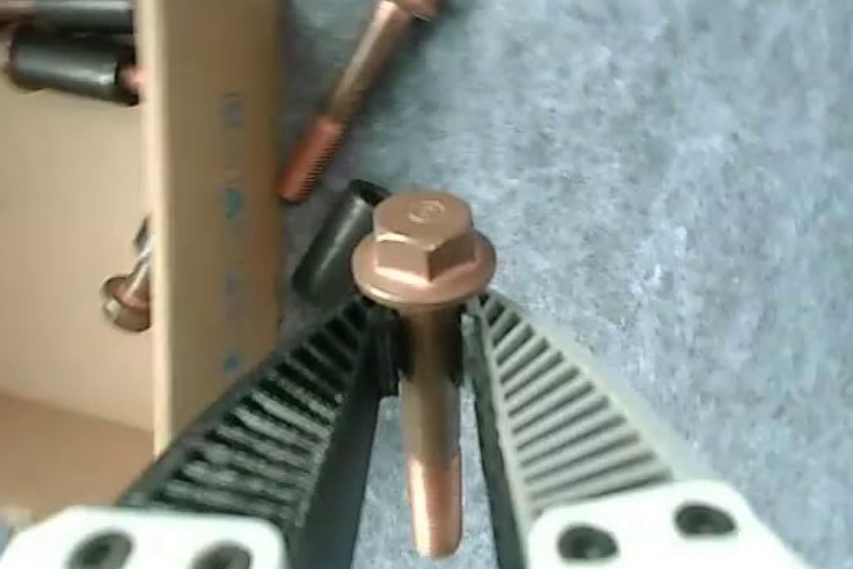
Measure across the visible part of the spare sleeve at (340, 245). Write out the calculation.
Physical size ≈ 3.8 cm
Opposite edges: (311, 304), (371, 183)
Size in pixels = √((371 − 311)² + (304 − 183)²) = 135 px
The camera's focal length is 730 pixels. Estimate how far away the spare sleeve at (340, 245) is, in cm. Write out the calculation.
Distance = focal length × physical size / size in pixels = 730 × 3.8 / 135 = 20.5 cm
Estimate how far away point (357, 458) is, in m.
0.107
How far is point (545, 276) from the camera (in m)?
0.194
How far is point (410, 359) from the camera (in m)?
0.124
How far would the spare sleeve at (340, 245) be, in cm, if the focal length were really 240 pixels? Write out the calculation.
Distance = focal length × physical size / size in pixels = 240 × 3.8 / 135 = 6.8 cm
